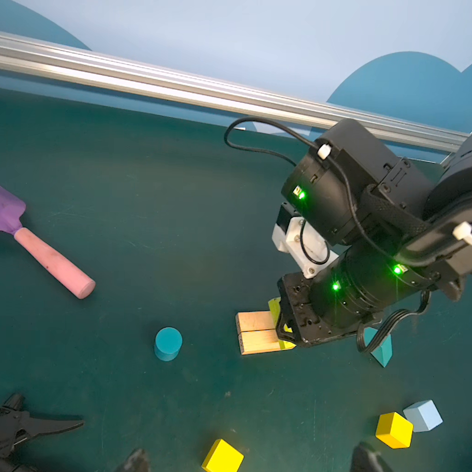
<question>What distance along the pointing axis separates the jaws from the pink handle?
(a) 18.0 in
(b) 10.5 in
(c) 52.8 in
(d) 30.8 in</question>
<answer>(b) 10.5 in</answer>
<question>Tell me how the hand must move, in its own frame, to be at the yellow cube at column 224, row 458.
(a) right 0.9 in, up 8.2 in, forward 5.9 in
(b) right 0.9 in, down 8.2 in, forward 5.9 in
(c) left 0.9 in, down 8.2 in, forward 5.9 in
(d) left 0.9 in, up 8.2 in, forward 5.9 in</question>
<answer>(c) left 0.9 in, down 8.2 in, forward 5.9 in</answer>
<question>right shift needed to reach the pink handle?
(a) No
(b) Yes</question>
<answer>(a) No</answer>
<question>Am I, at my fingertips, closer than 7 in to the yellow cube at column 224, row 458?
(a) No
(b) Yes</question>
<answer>(a) No</answer>
